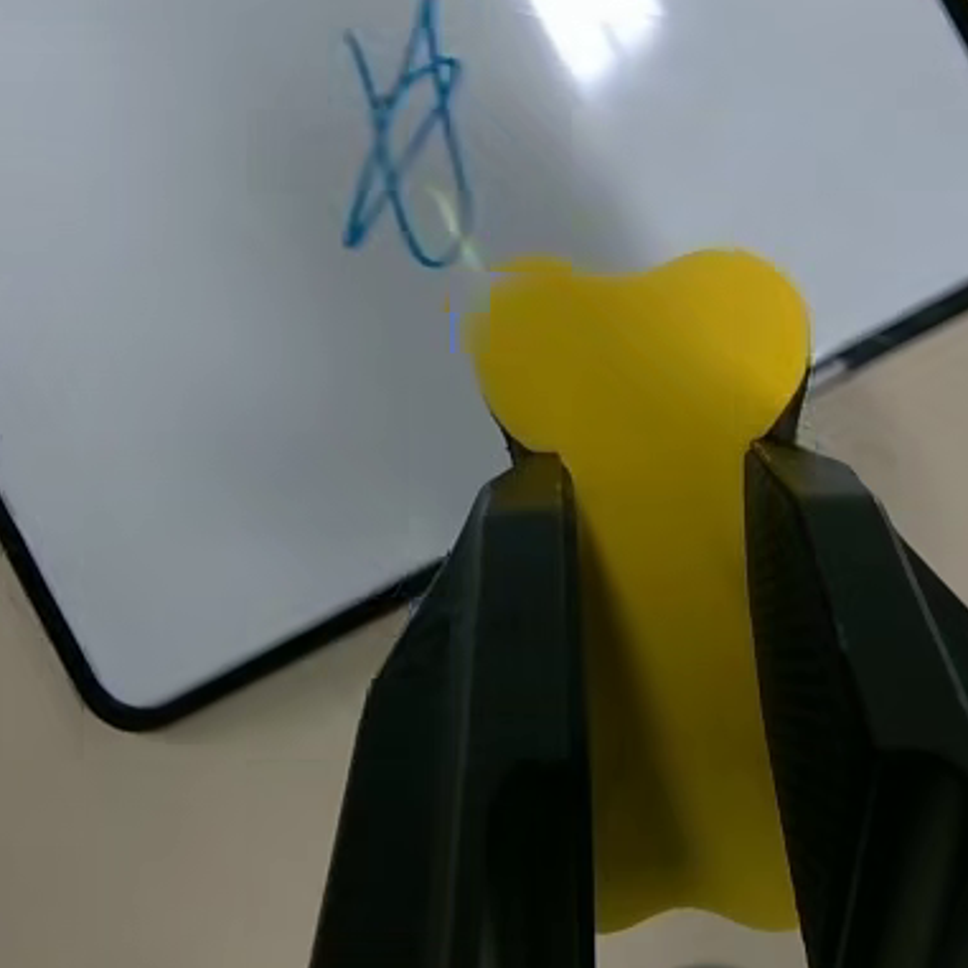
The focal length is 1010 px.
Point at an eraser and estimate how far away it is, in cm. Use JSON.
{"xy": [644, 356], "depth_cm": 9.6}
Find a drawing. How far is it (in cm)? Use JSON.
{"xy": [405, 156], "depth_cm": 20.3}
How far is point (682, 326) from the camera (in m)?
0.099
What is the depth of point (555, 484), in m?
0.087
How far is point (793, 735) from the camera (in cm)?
7.6
